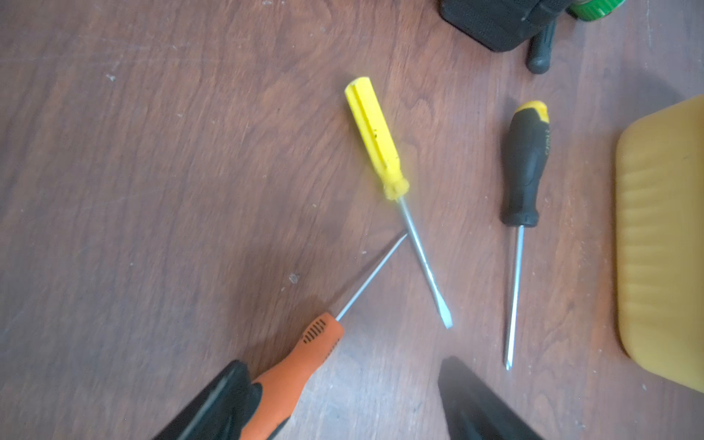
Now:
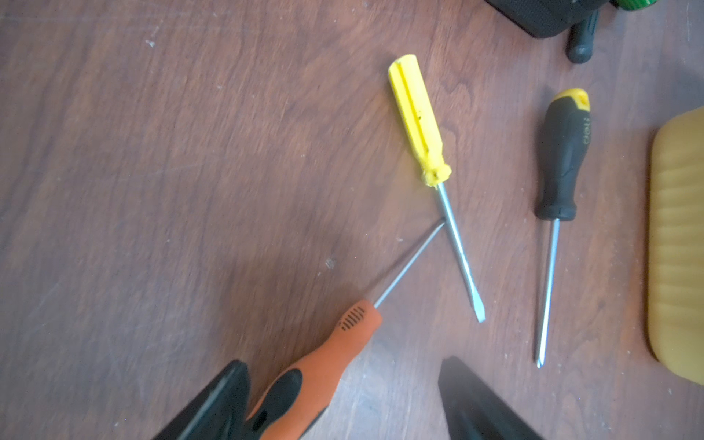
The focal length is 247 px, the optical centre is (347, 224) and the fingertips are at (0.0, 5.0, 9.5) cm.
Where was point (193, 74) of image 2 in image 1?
[154, 104]
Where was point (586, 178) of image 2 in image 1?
[550, 183]
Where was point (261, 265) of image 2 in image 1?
[225, 283]
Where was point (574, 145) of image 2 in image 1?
[537, 155]
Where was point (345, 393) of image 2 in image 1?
[312, 404]
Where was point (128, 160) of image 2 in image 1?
[91, 189]
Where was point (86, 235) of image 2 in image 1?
[50, 263]
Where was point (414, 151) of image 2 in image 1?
[374, 167]
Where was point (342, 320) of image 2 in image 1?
[304, 333]
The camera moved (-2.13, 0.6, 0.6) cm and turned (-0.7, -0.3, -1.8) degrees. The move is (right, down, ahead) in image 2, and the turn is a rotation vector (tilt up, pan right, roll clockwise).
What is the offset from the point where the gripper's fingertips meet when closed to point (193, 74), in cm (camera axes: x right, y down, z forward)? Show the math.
Match in image 1: (154, 104)
Lens distortion: small
With the camera's turn undone = (154, 104) rotated by (0.7, 0.3, 1.8) degrees = (159, 95)
Parallax in x = 159 - 193 = -34 px
Pixels from centre = 159 - 347 = -188 px
Depth = (focal length · move right - pixels from centre · move ahead) / parallax = (247 · (-2.13) - (-188) · 0.6) / (-34) = (-526.11 - (-112.8)) / (-34) = -413.31 / (-34) = 12.2 cm
Right of the camera ≈ -7.6 cm
Down from the camera ≈ -7.0 cm
From the fingertips = (right, down, depth) - fingertips = (-7.6, -7.0, 12.2) - (0.0, 5.0, 9.5) = (-7.6, -12.0, 2.7) cm
Between the fingers? no
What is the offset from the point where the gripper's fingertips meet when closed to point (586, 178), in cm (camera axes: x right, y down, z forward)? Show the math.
Match in image 1: (550, 183)
Lens distortion: small
With the camera's turn undone = (550, 183) rotated by (0.7, 0.3, 1.8) degrees = (554, 186)
Parallax in x = 554 - 586 = -32 px
Pixels from centre = 554 - 347 = 207 px
Depth = (focal length · move right - pixels from centre · move ahead) / parallax = (247 · (-2.13) - 207 · 0.6) / (-32) = (-526.11 - 124.2) / (-32) = -650.31 / (-32) = 20.3 cm
Right of the camera ≈ 19.7 cm
Down from the camera ≈ -3.6 cm
From the fingertips = (right, down, depth) - fingertips = (19.7, -3.6, 20.3) - (0.0, 5.0, 9.5) = (19.7, -8.6, 10.8) cm
Between the fingers? no
